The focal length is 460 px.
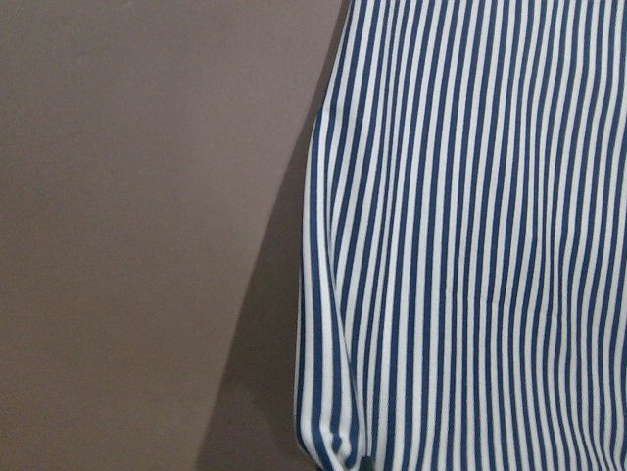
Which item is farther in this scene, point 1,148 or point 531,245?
point 531,245

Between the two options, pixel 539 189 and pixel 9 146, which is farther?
pixel 539 189

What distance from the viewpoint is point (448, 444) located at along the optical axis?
218mm

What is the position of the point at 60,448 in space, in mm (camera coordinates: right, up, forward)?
(-112, -93, 200)

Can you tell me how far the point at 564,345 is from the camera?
0.770ft

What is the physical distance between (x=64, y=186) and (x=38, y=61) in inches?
2.43

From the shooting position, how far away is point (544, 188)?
0.239m

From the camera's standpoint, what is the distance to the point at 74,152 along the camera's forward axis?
0.695 ft

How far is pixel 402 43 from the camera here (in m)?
0.229

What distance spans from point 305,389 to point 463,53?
7.24 inches

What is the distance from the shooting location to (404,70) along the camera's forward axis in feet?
0.751

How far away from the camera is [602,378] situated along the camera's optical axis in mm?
234

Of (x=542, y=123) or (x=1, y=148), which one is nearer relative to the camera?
(x=1, y=148)

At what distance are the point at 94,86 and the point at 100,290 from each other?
96 mm

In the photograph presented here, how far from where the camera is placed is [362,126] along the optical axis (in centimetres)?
22.2

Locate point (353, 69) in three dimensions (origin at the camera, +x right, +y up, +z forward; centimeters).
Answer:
(1.9, 8.3, 22.4)

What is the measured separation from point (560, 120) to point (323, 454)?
204 millimetres

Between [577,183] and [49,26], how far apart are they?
275 millimetres

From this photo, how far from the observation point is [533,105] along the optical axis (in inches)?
9.49

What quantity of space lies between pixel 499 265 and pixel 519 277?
0.50 inches

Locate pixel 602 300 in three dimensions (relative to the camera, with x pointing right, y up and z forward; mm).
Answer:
(150, -32, 235)
